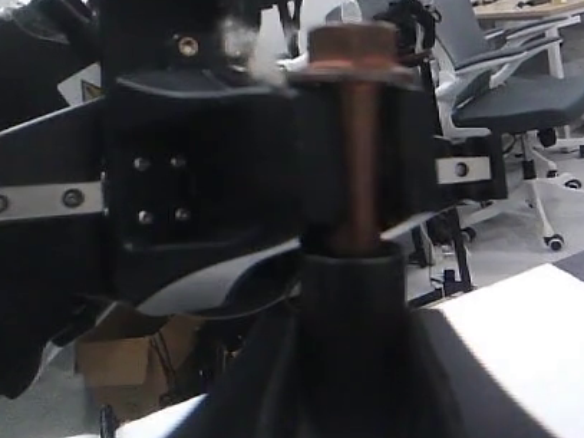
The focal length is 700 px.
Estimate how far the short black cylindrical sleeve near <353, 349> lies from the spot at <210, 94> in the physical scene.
roughly 6.8 centimetres
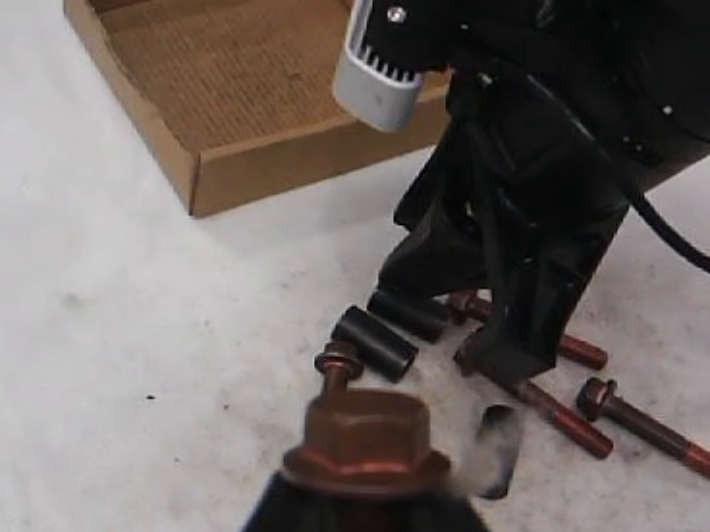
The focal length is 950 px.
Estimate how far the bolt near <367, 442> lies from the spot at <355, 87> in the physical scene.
roughly 17.3 centimetres
